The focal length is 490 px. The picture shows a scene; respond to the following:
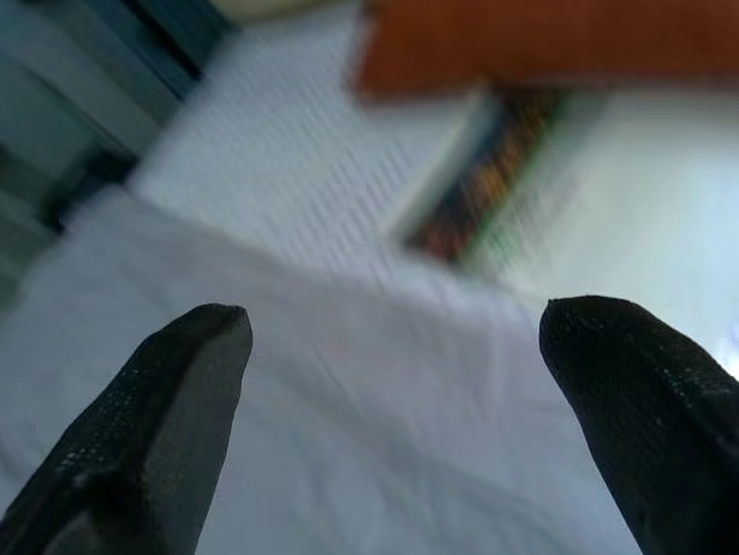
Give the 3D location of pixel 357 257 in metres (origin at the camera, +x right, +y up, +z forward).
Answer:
(-0.013, 0.021, 0.516)

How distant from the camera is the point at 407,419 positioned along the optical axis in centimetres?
33.5

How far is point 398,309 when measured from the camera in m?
0.418

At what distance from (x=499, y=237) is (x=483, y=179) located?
3.07 inches

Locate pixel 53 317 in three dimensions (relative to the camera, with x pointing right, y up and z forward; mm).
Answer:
(-541, -69, 827)

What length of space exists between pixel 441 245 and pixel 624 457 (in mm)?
387

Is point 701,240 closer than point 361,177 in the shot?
Yes

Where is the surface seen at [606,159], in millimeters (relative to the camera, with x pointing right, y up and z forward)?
(202, 101, 413)

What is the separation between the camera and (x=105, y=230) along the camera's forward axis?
2.922 ft

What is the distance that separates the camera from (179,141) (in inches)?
39.20

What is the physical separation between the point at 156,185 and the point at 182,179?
0.081 metres

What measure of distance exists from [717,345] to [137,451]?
0.343 metres

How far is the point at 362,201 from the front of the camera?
56.7cm

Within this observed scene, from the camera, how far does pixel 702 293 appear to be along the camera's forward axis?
317 millimetres

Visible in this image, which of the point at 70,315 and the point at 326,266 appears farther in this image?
the point at 70,315

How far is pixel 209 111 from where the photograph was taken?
994 mm

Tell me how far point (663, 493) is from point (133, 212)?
93.0 centimetres

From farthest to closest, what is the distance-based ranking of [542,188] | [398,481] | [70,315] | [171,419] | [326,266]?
[70,315], [326,266], [542,188], [398,481], [171,419]

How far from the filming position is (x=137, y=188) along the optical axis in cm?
94.5

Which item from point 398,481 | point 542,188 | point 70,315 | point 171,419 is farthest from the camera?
point 70,315

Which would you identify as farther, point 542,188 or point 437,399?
point 542,188

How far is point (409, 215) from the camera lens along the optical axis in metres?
0.507

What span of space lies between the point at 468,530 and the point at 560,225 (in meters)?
0.247
